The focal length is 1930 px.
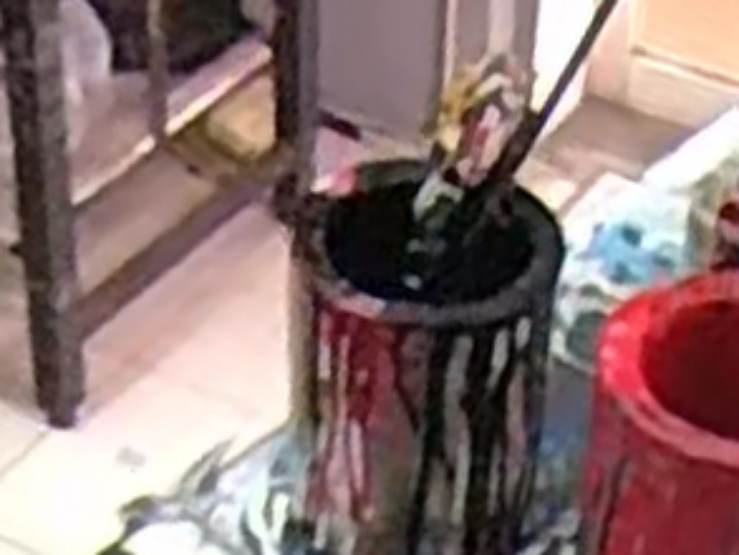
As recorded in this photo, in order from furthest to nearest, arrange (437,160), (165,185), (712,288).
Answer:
(165,185), (437,160), (712,288)

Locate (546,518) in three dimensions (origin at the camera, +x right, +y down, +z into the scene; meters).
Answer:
(0.078, 0.106, 0.841)

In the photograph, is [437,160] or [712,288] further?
[437,160]

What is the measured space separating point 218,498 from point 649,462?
247 millimetres

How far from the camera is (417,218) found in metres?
0.798

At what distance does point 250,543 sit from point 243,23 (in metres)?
1.580

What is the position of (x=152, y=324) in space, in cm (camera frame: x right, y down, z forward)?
(-25.0, 5.5, 225.4)

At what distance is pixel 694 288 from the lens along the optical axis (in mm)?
727

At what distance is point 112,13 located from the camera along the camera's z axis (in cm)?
211.7

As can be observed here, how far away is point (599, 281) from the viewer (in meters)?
0.992

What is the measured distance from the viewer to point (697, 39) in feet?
8.440

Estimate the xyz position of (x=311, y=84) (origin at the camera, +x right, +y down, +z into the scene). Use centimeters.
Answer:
(-7.1, -24.1, 244.5)

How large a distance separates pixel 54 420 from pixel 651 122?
3.216 feet

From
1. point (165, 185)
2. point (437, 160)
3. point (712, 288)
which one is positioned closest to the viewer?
point (712, 288)

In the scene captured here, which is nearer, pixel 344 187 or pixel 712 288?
pixel 712 288

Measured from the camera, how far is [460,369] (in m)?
0.746

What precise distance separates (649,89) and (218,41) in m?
0.630

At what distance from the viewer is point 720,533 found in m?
0.674

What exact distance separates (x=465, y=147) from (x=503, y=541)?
0.166 meters

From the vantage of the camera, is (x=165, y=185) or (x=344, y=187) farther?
(x=165, y=185)

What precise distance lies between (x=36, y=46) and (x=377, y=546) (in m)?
1.140

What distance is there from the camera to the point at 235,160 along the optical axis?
2.478m

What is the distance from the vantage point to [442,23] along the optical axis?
2.433 metres
